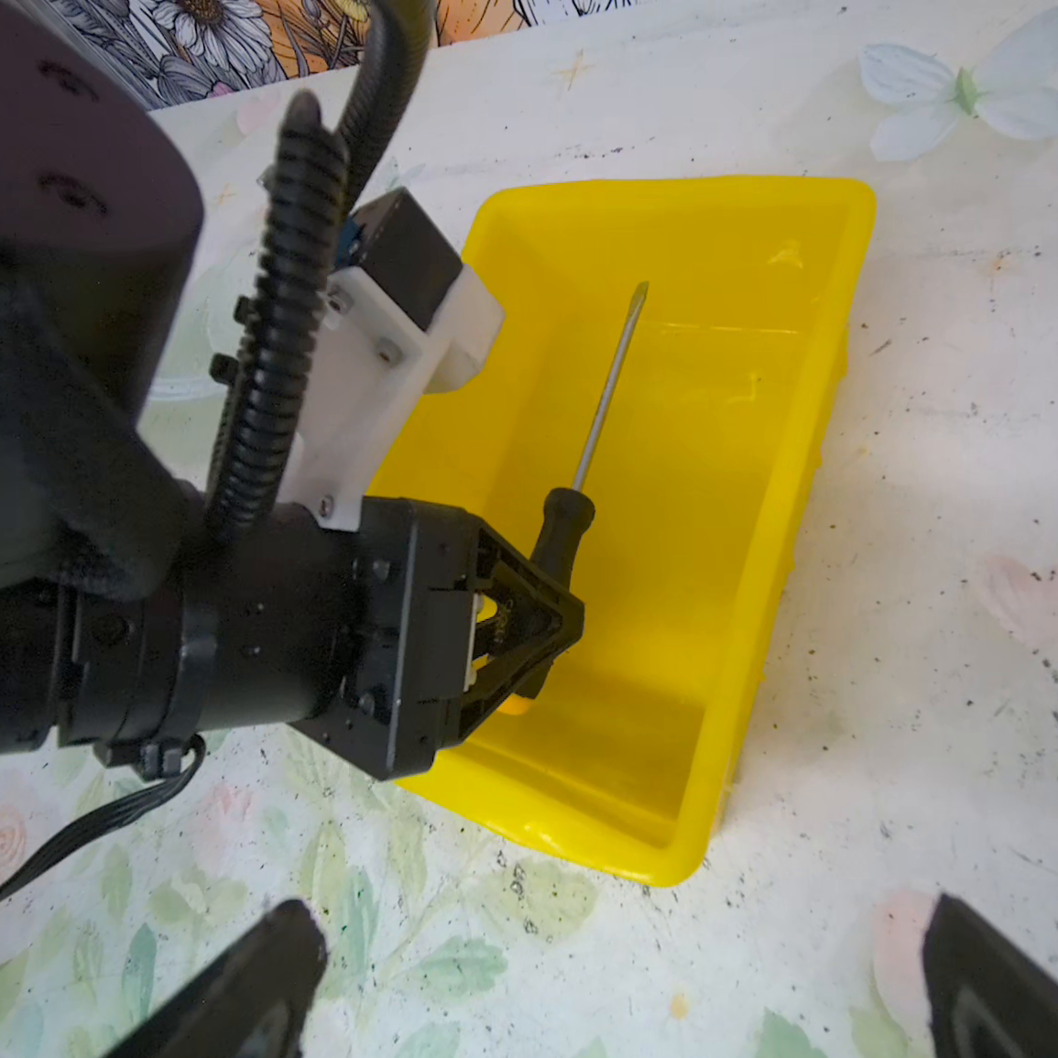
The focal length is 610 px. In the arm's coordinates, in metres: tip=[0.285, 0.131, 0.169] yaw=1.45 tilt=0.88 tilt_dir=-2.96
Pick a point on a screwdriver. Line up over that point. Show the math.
Screwdriver: pixel (571, 513)
Where the gripper would land: (756, 861)
Error right in the picture ~ -0.058 m
Error up in the picture ~ 0.126 m
Picture right, in the arm's axes = (cos(yaw), sin(yaw)) = (cos(1.45), sin(1.45)) = (0.121, 0.993)
Picture up, in the arm's axes = (-sin(yaw), cos(yaw)) = (-0.993, 0.121)
Move = error right * picture right + error up * picture up = -0.058 * (0.121, 0.993) + 0.126 * (-0.993, 0.121) = (-0.132, -0.042) m
Goal = tip + move = (0.285, 0.131) + (-0.132, -0.042) = (0.153, 0.089) m
Distance to move = sqrt((-0.132)**2 + (-0.042)**2) = 0.139 m
Already lined up (within 0.02 m)? 0.139 >= 0.02, so no
